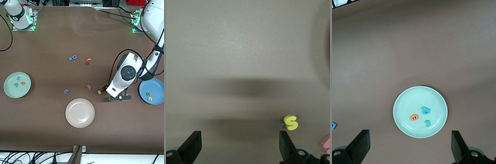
Looking at this photo, is the point at <411, 2> farther from the camera than the point at <412, 153>? (yes/no)
No.
I want to know how far the green plate at <409, 103> is from the camera. Measure in millimetres. No need to be exact.
523mm.
Find the distance between the point at <365, 98> and the camera. Measure in millimetres. No need to be exact.
537mm.
what is distance between the point at <411, 2> and the green plate at <409, 103>
Measure in millimetres. No need to be exact.
360mm.
How much distance separates the camera from the point at <335, 44> (millimetres)? No need to be exact.
517mm.
From the camera, how far is the point at <434, 11> (millimetres)? No need to be exact.
477mm.
What's the depth to the point at <400, 54> (millimetres)? No need to be exact.
505mm.
